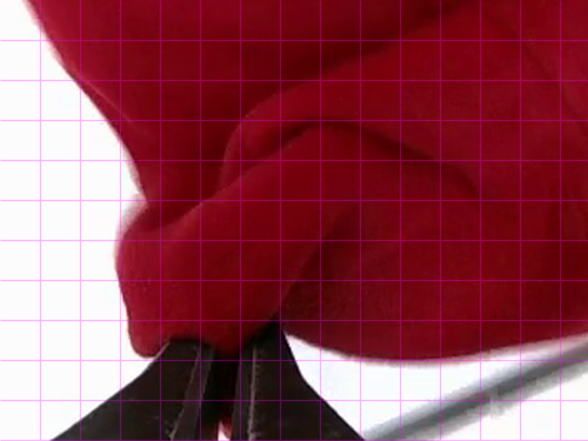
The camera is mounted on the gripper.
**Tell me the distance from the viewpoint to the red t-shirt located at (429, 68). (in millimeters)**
153 mm

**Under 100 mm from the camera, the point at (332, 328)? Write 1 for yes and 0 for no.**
0

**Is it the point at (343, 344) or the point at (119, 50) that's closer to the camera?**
the point at (343, 344)

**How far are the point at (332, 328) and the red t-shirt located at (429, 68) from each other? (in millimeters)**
56 mm

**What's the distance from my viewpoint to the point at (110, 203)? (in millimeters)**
230 mm

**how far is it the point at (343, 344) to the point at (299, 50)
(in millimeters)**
76 mm

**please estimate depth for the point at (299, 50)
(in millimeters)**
189 mm

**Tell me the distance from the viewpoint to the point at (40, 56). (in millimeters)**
204 mm

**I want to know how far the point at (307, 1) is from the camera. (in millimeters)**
184 mm

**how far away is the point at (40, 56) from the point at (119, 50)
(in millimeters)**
31 mm

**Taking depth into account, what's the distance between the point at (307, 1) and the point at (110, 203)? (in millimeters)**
89 mm

